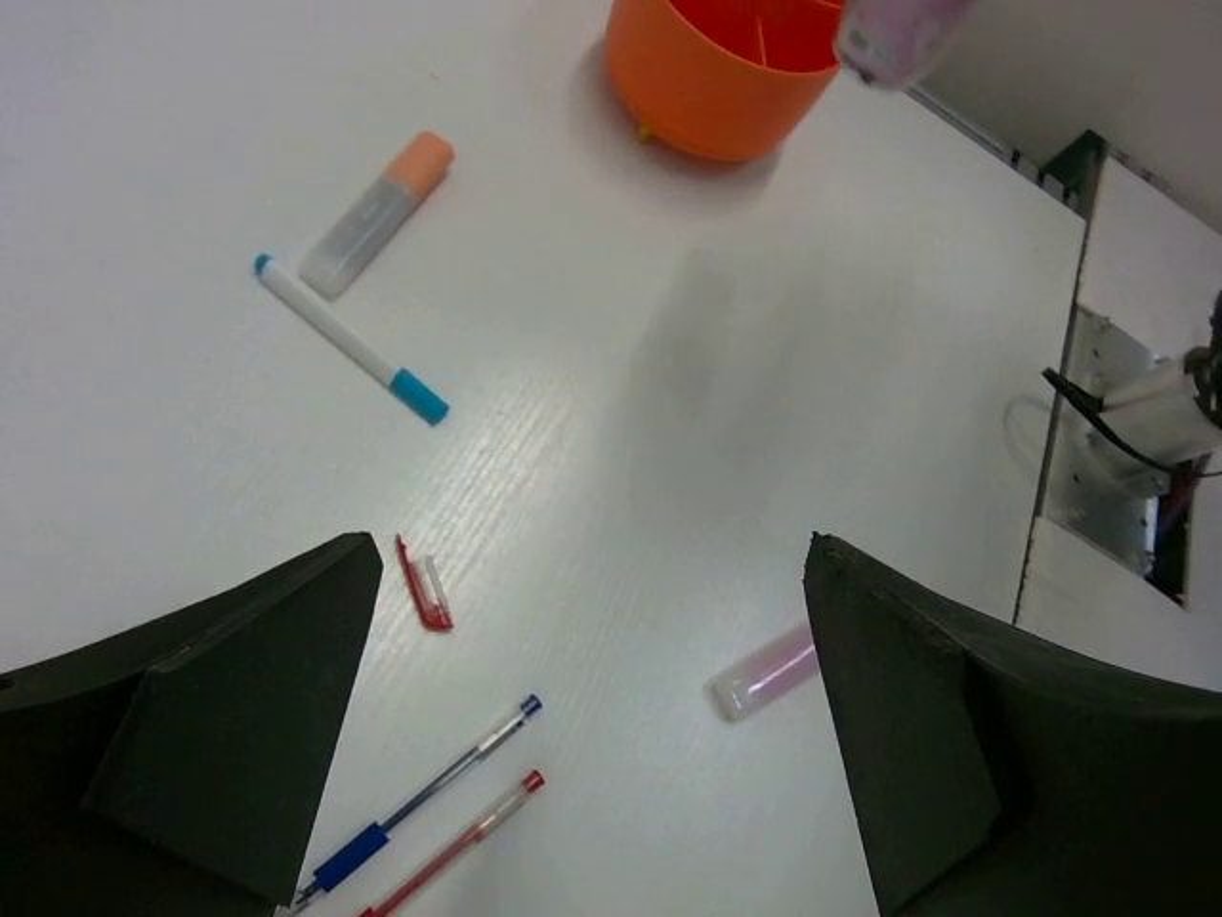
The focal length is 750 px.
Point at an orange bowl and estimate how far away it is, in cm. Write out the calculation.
Location: (718, 77)
Edge pixels: (611, 81), (829, 81)
Apparent size = 829 − 611 = 218 px
Physical size ≈ 13.6 cm
Depth = focal length × physical size ÷ apparent size = 750 × 13.6 ÷ 218 = 46.8 cm
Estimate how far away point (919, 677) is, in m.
0.09
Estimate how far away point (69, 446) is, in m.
0.33
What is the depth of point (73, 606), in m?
0.30
